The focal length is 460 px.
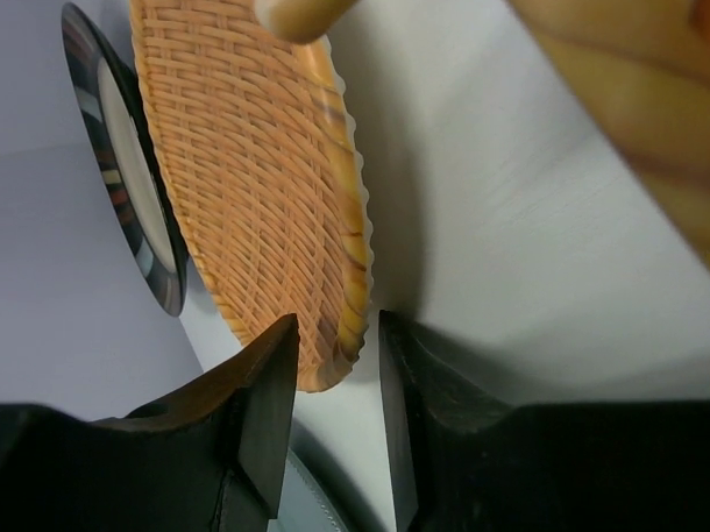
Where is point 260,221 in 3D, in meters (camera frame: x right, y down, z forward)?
(-0.039, -0.018, 0.189)

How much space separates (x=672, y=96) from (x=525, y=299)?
1.91 inches

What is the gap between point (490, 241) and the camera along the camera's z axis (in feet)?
0.341

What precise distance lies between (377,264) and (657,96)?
90mm

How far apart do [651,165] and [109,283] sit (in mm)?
588

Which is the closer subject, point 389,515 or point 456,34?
point 456,34

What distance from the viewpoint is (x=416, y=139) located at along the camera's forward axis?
0.113 metres

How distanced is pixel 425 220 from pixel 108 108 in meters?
0.337

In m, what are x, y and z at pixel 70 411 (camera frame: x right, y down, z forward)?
(-0.301, 0.154, 0.482)

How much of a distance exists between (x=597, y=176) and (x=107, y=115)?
38.8 centimetres

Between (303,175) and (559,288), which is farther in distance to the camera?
(303,175)

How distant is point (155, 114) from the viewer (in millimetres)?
222

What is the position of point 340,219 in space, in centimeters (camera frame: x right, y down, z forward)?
(-0.3, -1.1, 10.6)

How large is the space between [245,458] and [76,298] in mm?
547

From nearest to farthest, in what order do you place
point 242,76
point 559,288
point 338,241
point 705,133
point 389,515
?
point 705,133 → point 559,288 → point 338,241 → point 242,76 → point 389,515

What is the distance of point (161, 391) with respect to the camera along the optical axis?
51.9 cm

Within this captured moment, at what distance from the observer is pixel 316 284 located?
0.515 ft

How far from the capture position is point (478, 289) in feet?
0.367

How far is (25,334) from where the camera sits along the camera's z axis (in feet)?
1.628

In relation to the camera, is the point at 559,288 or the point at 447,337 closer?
the point at 559,288

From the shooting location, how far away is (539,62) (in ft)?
0.266

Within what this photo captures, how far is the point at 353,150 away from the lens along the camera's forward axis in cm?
10.0

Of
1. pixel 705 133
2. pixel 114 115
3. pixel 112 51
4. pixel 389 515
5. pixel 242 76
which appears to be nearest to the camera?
pixel 705 133
